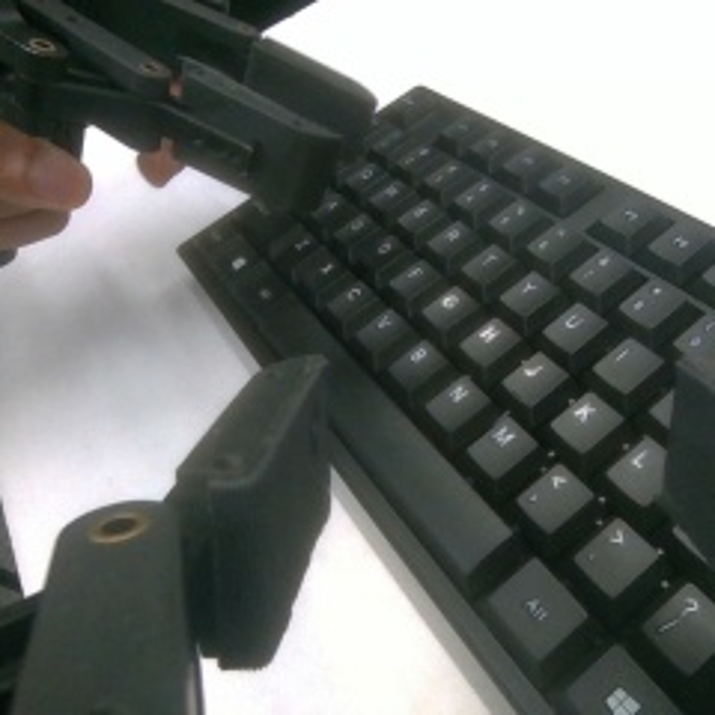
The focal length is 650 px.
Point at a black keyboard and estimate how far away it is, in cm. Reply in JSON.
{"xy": [504, 290], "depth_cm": 19.7}
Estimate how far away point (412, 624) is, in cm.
16.0
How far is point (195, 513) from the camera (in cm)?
7.0
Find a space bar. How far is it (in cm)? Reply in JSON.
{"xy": [460, 528], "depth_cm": 15.1}
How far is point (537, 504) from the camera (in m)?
0.148
